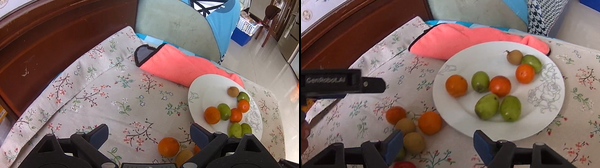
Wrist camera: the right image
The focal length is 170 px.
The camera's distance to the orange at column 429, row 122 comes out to 8.6 inches.
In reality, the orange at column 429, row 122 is 1.3 inches wide.
